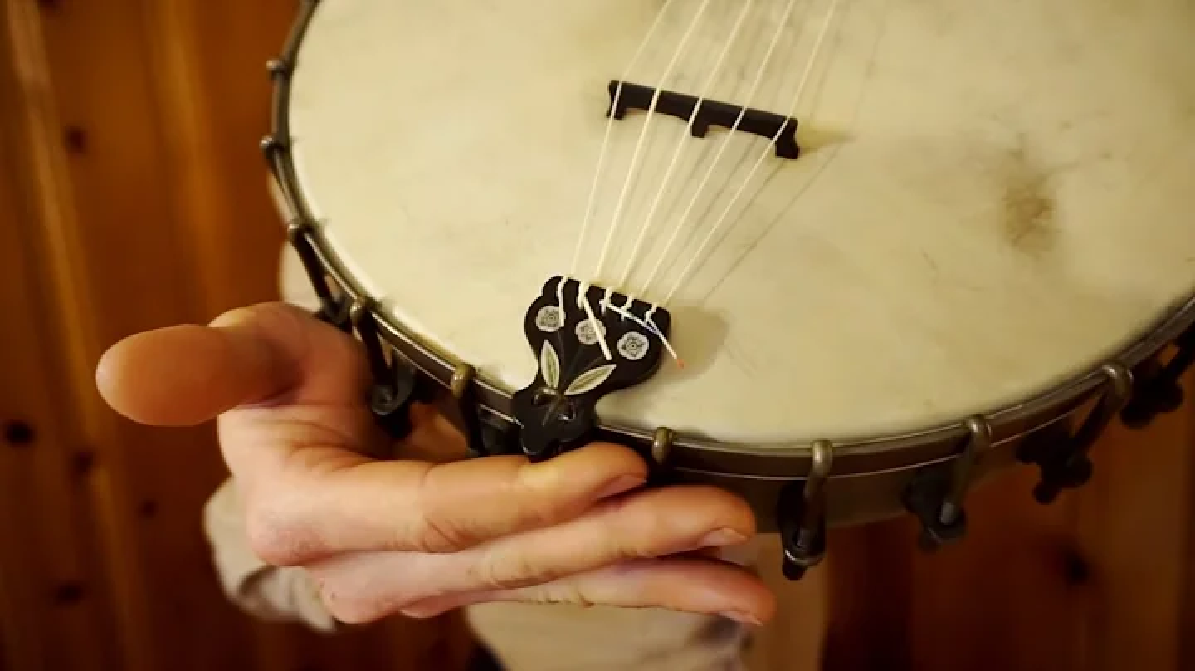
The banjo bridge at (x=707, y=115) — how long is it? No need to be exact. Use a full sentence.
The longest visible dimension of the banjo bridge at (x=707, y=115) is 3 in.
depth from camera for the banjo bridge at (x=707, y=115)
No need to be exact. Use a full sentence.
The z-distance from the camera to the banjo bridge at (x=707, y=115) is 24 in.
